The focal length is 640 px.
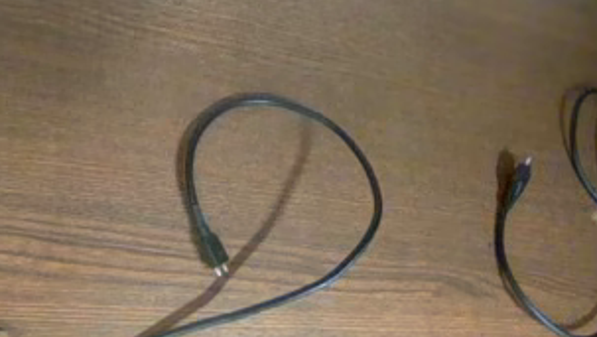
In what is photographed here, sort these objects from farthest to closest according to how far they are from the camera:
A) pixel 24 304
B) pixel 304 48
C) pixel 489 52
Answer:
pixel 489 52 → pixel 304 48 → pixel 24 304

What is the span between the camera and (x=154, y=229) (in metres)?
0.41

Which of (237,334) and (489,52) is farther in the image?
(489,52)

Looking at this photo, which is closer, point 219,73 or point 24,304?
point 24,304

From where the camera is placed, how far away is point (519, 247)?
24.05 inches

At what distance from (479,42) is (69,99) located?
41.9 centimetres

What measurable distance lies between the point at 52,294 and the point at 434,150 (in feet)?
1.15

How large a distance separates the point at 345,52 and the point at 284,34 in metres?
0.06

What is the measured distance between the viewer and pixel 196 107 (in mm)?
453

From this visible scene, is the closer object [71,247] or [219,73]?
[71,247]

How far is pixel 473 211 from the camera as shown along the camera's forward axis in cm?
58.9

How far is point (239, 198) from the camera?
1.496 feet

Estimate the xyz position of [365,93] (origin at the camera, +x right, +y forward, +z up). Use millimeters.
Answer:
(54, 551, 63)

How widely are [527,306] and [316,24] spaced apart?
305mm

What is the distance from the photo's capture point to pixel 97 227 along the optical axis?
0.39 metres

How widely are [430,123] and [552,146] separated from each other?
0.16 meters

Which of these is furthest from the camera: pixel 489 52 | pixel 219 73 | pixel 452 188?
pixel 489 52

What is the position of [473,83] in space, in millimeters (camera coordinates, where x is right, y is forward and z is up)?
(162, 635, 80)

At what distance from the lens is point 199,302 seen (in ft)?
1.38

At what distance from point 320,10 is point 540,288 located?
31.8 centimetres

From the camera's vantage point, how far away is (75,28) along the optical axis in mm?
415

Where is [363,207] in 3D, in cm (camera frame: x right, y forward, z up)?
(4.9, 51.8, -3.1)

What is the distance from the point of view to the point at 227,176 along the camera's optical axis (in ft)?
1.49
